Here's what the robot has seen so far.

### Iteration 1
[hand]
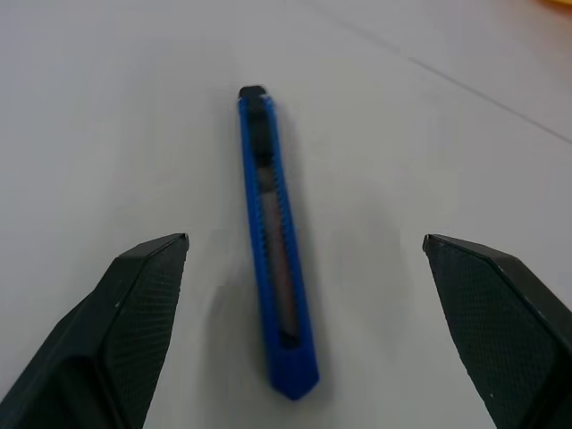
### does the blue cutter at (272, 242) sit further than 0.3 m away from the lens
No


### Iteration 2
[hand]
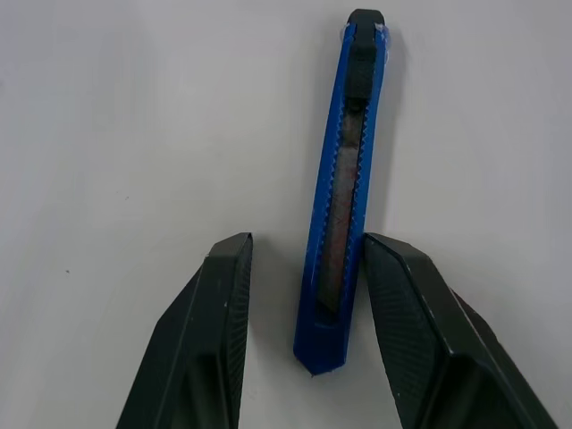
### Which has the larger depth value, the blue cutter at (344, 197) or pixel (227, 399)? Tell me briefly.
The more distant is the blue cutter at (344, 197).

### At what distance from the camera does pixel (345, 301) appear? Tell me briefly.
Maybe 0.09 m.

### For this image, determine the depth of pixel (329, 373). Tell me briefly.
The depth is 0.09 m.

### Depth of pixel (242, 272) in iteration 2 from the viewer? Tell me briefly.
0.09 m or so.

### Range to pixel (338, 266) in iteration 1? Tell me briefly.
The camera is 0.12 m from pixel (338, 266) in iteration 1.

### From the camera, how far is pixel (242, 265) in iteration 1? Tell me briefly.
Maybe 0.12 m.

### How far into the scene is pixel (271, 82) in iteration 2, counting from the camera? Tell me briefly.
It's 0.11 m away.

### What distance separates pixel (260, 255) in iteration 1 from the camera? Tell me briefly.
I'd estimate 0.12 m.

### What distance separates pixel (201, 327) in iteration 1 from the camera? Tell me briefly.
About 0.11 m from the camera.

